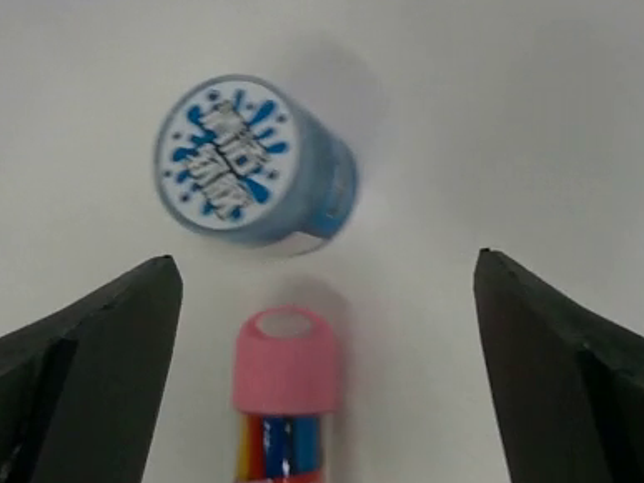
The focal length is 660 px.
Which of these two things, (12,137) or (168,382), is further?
(12,137)

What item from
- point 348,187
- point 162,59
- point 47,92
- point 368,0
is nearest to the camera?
point 348,187

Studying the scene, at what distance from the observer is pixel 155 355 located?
0.137 meters

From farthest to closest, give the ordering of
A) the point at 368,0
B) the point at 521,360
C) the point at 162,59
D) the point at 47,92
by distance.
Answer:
the point at 47,92, the point at 162,59, the point at 368,0, the point at 521,360

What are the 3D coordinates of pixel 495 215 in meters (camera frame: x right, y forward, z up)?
(0.073, 0.276, 0.011)

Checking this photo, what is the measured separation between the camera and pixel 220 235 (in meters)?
0.243

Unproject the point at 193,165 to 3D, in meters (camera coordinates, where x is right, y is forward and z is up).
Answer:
(-0.048, 0.247, 0.029)

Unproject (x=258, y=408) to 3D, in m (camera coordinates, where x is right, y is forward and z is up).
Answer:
(-0.024, 0.255, -0.063)

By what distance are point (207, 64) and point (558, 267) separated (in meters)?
0.197

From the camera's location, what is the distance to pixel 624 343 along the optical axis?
0.091m

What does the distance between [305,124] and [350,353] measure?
105 millimetres

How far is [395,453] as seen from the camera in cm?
27.8

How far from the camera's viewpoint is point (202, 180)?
0.245 m

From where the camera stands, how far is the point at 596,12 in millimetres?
271

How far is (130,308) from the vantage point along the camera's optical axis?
0.398 feet

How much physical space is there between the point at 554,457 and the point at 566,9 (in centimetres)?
23.3

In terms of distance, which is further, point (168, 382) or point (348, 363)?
point (168, 382)

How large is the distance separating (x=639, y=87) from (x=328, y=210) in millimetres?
139

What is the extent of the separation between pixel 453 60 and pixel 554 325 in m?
0.215

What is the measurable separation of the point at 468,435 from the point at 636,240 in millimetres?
103

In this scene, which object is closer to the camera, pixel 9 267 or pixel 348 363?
pixel 348 363

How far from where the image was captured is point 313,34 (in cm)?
31.5

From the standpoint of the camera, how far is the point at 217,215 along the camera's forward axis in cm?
24.1
